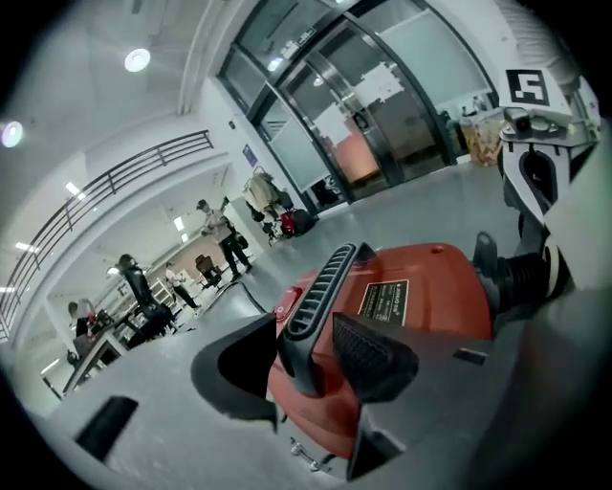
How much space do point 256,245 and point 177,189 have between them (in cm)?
251.2

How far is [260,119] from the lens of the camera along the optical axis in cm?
245.0

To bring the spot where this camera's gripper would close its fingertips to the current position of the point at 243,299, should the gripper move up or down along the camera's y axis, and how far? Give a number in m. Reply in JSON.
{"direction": "down", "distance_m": 0.585}

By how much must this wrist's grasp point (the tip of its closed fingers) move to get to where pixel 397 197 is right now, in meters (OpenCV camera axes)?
(1.101, -0.613, 1.417)

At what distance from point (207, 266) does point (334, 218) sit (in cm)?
338.1

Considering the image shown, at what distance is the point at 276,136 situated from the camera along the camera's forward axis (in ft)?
8.213

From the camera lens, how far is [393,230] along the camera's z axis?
101.8cm

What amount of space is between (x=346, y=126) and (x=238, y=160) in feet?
8.480

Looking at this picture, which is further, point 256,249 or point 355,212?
point 256,249

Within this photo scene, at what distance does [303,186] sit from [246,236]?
7.718 feet

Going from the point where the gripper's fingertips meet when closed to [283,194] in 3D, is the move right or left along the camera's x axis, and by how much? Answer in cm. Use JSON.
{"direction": "left", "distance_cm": 41.2}

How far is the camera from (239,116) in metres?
2.351

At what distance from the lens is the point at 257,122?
252.7 centimetres

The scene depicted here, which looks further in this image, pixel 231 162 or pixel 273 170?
pixel 231 162

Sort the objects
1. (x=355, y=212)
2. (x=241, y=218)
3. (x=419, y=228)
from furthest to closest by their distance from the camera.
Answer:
(x=241, y=218) → (x=355, y=212) → (x=419, y=228)

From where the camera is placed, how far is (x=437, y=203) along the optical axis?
91.1 centimetres

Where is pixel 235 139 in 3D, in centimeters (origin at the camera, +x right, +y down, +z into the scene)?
(-158.2, -237.8, 266.2)

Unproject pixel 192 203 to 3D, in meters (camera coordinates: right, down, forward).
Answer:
(-3.744, -1.347, 3.984)

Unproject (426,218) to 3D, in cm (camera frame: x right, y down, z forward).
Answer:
(88.9, -18.4, 86.4)

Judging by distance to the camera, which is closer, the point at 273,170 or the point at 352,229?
the point at 352,229

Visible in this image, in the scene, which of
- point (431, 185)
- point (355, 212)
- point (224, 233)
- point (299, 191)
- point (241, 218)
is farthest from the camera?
point (241, 218)

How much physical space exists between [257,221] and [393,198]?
9.963ft

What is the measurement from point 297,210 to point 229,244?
4.732 feet

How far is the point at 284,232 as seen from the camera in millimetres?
2975

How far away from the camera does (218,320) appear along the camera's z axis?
1402 mm

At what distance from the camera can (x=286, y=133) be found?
7.751 ft

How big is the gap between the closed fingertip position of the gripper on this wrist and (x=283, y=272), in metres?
1.514
